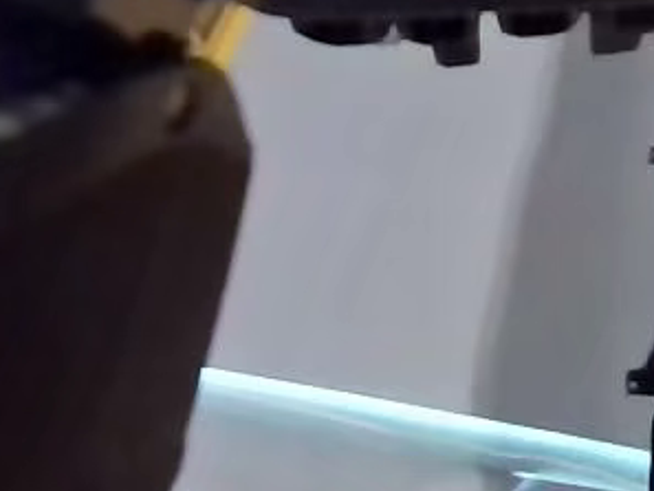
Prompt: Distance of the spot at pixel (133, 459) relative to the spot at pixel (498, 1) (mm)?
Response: Roughly 65 millimetres.

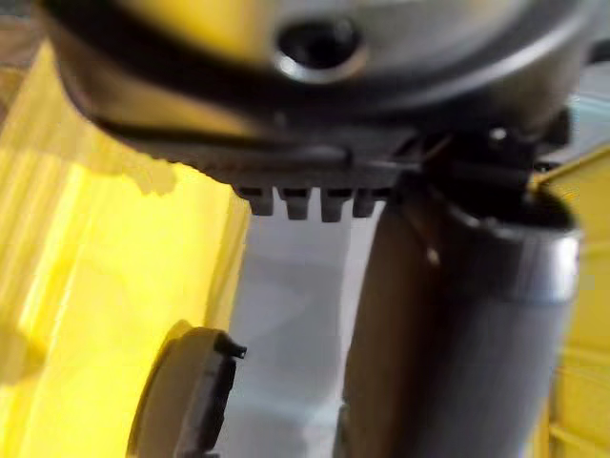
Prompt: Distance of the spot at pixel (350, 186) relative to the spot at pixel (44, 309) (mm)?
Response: Roughly 167 millimetres.

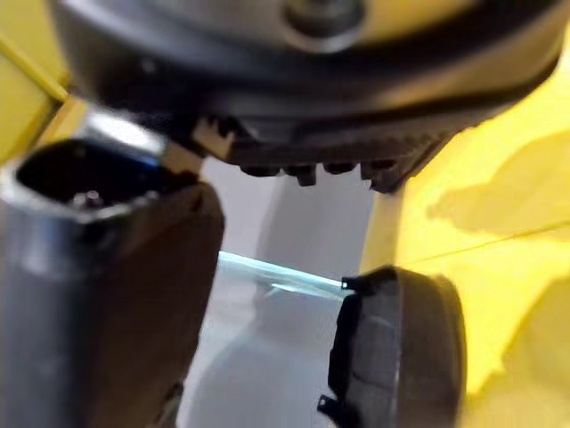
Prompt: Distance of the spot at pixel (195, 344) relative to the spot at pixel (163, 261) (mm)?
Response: Roughly 42 millimetres.

